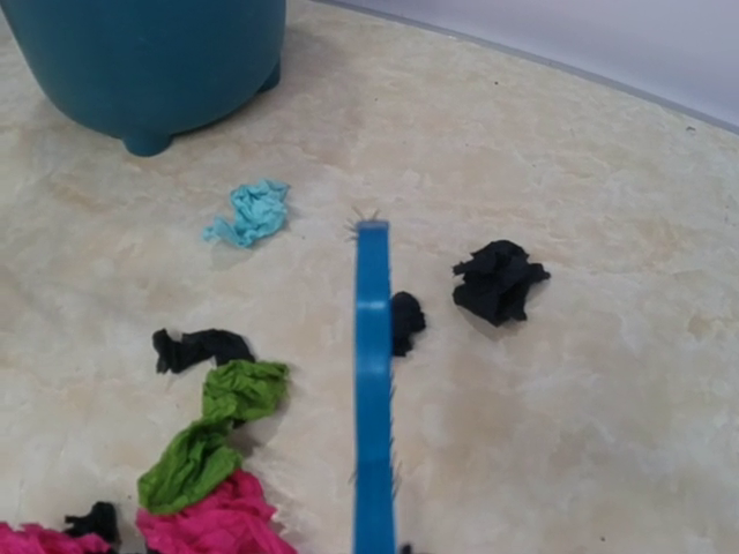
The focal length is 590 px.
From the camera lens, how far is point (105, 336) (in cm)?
33.0

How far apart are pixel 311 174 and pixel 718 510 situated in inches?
13.13

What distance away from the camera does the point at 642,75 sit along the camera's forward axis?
0.52 m

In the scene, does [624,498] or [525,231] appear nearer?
[624,498]

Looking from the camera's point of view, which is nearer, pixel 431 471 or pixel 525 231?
pixel 431 471

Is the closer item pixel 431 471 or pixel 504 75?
pixel 431 471

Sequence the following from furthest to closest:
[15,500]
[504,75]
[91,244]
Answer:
[504,75] → [91,244] → [15,500]

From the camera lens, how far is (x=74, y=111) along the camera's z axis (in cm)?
39.0

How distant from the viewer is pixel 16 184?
0.40 metres

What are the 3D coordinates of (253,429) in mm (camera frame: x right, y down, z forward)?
(-58, 80, 300)

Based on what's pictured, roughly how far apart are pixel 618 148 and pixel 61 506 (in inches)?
18.10

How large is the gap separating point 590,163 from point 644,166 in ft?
0.16

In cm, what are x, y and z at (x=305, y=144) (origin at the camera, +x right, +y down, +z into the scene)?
(-4.4, -9.9, 43.5)

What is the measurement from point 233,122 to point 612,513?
37.6 cm

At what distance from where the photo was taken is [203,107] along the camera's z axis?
405 millimetres

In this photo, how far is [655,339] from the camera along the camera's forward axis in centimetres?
34.2

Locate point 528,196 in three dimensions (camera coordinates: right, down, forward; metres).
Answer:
(0.117, -0.058, 0.411)

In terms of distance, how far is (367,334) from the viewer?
0.12 meters

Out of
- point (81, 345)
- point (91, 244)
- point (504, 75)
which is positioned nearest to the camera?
point (81, 345)

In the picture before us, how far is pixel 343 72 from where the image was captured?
1.621 ft

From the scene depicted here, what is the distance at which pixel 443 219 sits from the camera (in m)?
0.39

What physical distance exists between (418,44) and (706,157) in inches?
10.84

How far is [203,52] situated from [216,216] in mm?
111
